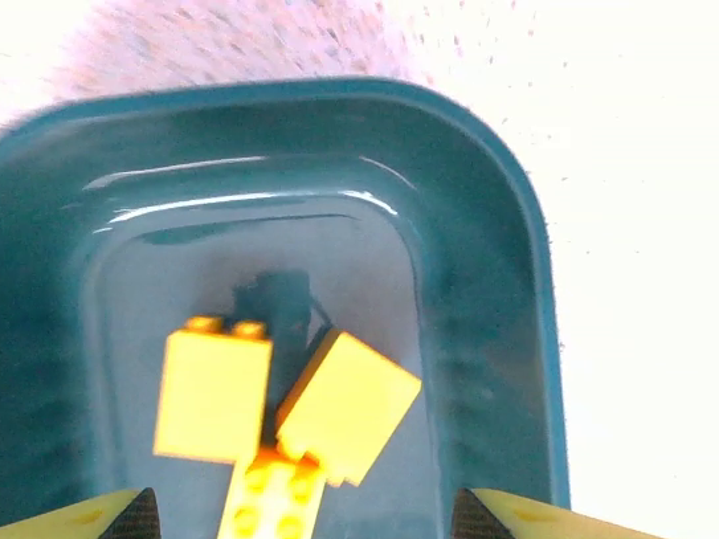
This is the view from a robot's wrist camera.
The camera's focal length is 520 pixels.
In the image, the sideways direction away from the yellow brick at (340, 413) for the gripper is left.
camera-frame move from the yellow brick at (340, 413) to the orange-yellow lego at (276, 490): 0.022 meters to the left, 0.029 meters down and 0.011 meters forward
